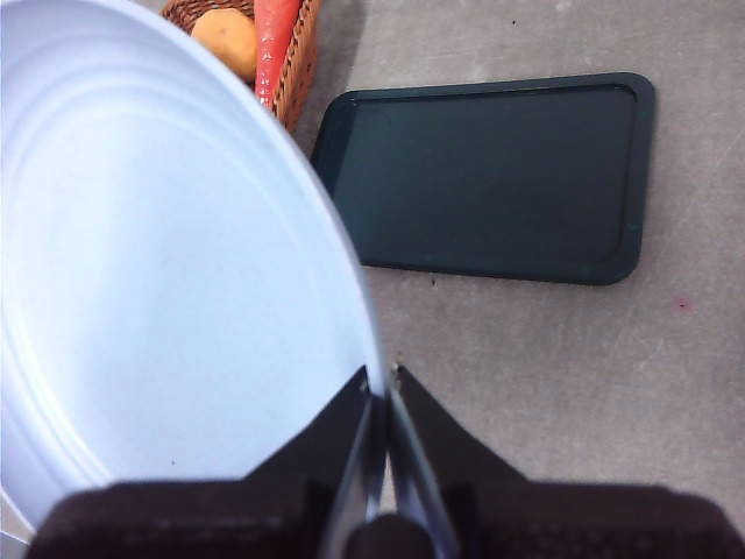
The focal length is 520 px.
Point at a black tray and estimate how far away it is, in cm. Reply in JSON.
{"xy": [510, 179], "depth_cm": 39.5}
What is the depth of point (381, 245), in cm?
41.5
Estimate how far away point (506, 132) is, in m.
0.412
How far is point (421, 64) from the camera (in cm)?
47.5
